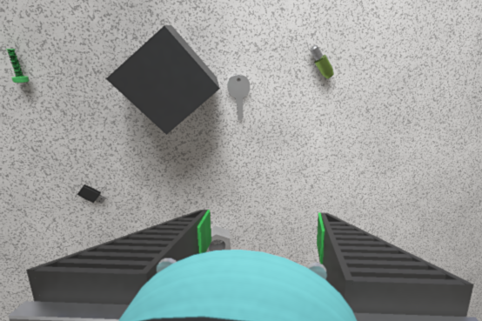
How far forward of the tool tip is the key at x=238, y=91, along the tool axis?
18.8 cm
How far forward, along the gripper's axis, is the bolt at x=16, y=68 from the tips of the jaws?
13.3 cm
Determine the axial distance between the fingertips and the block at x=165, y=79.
11.6 cm
